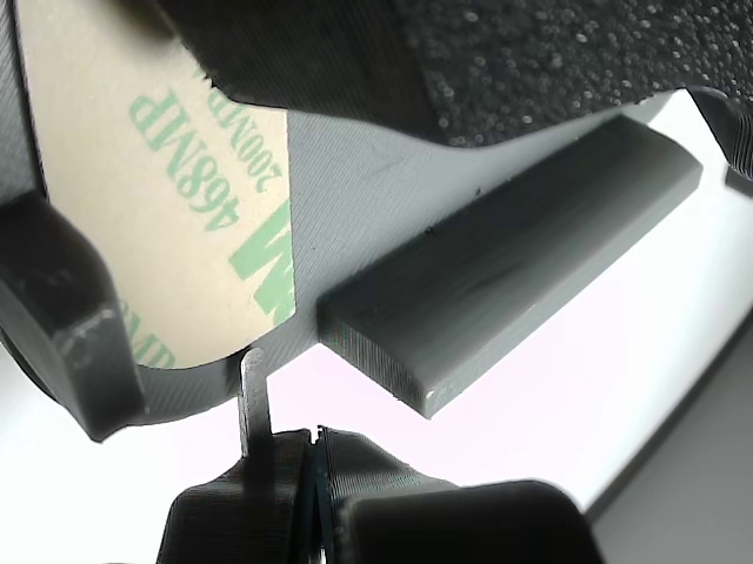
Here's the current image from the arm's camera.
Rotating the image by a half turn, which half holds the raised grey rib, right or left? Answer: left
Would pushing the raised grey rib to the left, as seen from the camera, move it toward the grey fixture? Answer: yes
